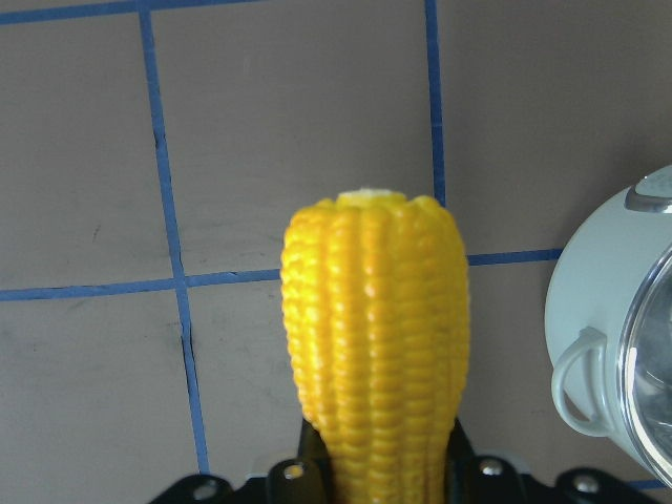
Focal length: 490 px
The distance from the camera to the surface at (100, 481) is 48 centimetres.
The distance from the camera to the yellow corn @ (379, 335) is 12 centimetres.
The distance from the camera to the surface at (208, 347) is 45 centimetres.
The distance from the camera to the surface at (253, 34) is 41 centimetres.
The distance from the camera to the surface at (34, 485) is 48 centimetres.
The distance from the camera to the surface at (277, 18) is 41 centimetres.
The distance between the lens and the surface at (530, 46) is 41 centimetres.
